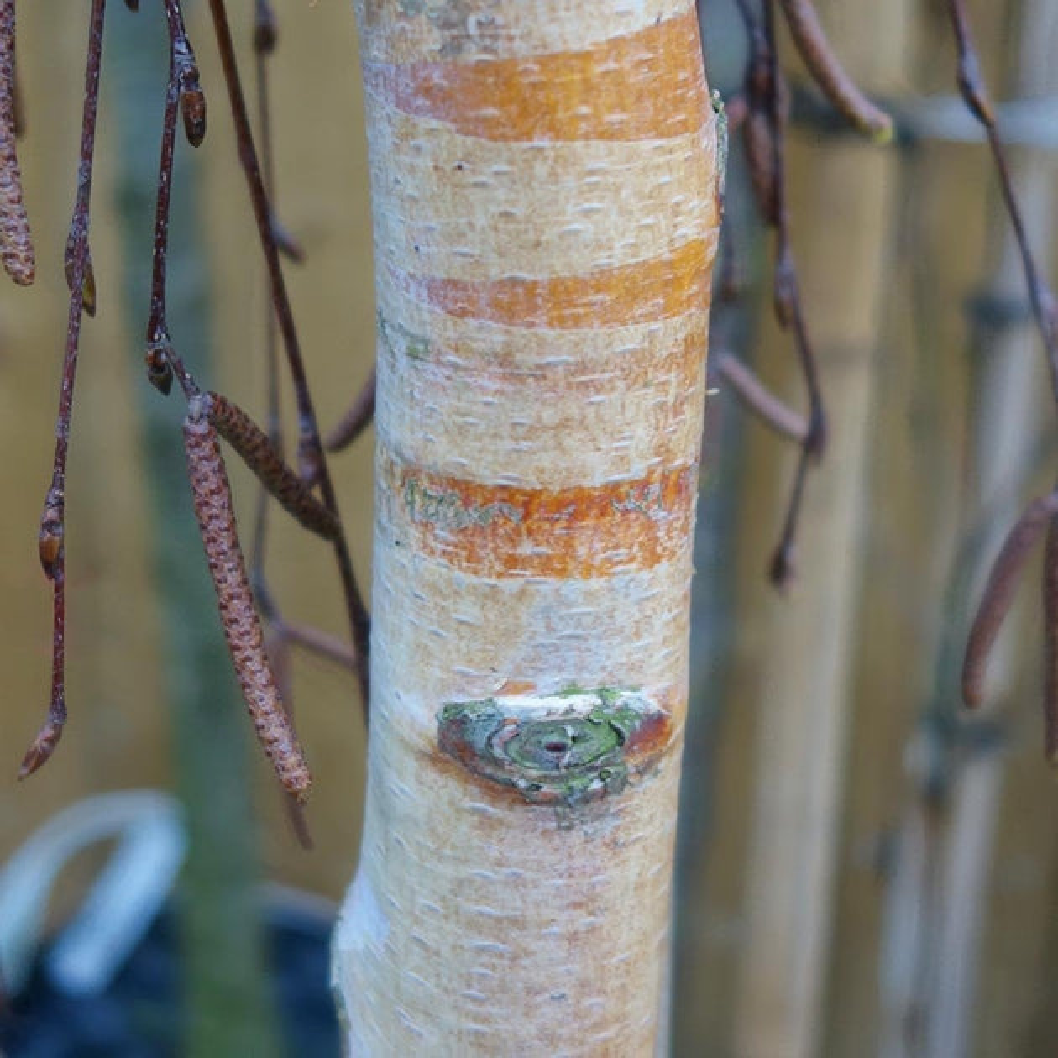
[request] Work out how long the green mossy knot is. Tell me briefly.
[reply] Around 2.5 cm long.
